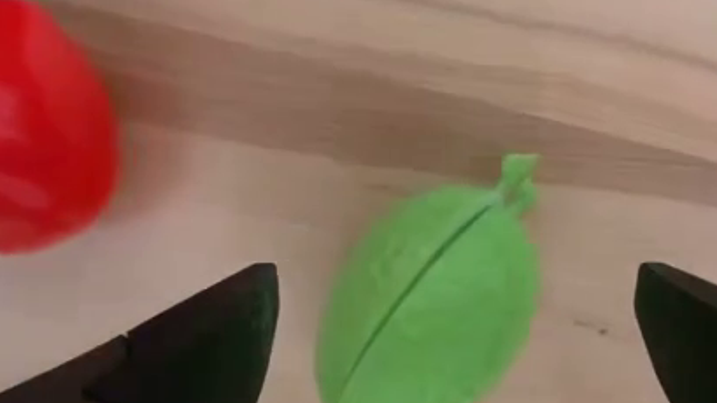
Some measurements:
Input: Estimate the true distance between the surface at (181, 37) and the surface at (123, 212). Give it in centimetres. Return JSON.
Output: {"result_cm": 5.4}
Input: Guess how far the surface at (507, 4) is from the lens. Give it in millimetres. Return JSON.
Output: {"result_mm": 155}
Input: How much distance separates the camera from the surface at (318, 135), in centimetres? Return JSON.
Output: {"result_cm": 16.5}
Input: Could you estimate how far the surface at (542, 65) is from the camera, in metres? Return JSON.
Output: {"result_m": 0.156}
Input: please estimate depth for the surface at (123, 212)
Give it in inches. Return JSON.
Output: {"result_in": 6.8}
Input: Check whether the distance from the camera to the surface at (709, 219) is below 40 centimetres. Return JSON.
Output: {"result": true}
